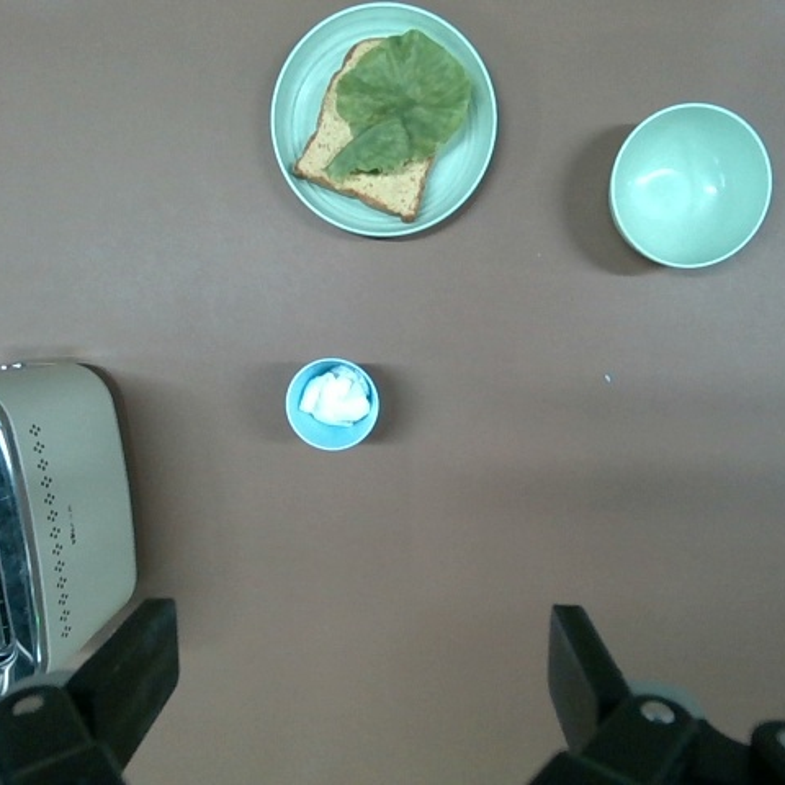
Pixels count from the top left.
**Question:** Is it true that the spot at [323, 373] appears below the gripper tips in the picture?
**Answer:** no

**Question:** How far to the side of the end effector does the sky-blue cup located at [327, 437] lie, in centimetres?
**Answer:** left: 5.7 cm

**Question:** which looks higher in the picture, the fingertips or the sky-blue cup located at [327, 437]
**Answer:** the sky-blue cup located at [327, 437]

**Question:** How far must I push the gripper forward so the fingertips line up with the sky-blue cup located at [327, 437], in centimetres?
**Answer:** 39.5 cm

